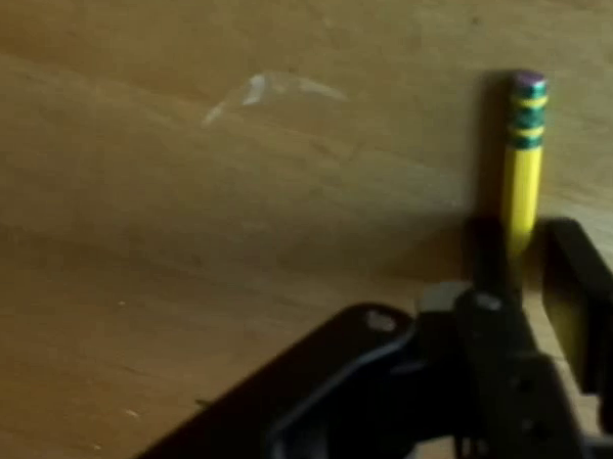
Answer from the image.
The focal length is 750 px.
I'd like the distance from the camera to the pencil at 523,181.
15.2 centimeters

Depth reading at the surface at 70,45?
16.5 centimeters

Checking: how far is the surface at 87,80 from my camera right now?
16.9 centimeters

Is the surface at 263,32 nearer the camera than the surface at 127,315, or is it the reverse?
The surface at 263,32

